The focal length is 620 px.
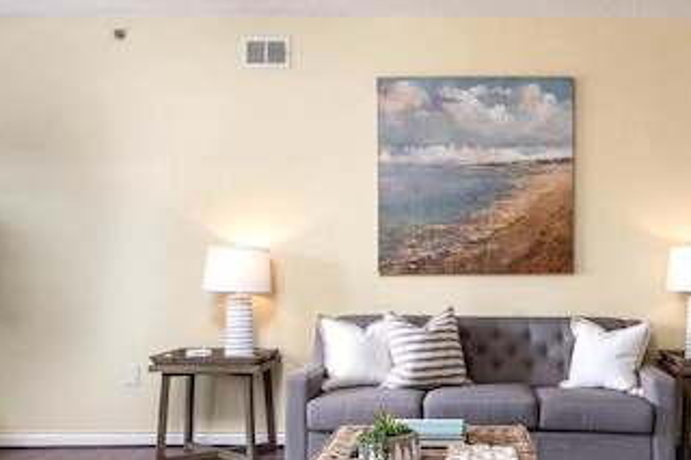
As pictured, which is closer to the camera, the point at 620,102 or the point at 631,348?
the point at 631,348

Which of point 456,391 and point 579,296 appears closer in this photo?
point 456,391

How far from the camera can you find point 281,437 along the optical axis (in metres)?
4.21

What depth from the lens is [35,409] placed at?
452 cm

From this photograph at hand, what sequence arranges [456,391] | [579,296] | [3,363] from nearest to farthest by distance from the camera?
1. [456,391]
2. [579,296]
3. [3,363]

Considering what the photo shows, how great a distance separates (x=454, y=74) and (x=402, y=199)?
2.93 feet

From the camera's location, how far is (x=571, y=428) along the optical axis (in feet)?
9.99

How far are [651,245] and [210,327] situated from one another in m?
2.98

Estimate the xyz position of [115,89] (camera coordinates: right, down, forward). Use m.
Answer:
(-1.44, -0.90, 4.57)

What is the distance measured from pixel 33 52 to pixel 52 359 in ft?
6.62

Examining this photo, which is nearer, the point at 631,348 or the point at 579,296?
the point at 631,348

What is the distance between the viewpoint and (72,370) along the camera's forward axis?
14.8 feet

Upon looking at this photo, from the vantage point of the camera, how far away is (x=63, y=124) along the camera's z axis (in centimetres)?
464

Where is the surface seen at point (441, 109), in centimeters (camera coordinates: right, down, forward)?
(65, -79, 408)

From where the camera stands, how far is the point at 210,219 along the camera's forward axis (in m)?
4.41

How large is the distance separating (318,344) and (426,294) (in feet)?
2.51

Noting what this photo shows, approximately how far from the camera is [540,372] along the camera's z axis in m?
3.61

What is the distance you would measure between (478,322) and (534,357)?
41 centimetres

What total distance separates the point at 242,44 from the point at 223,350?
79.1 inches

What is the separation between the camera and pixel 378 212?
4150 millimetres

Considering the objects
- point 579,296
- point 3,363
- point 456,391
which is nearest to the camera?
point 456,391

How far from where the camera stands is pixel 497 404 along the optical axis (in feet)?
10.3

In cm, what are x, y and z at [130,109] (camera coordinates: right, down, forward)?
(-135, -78, 455)
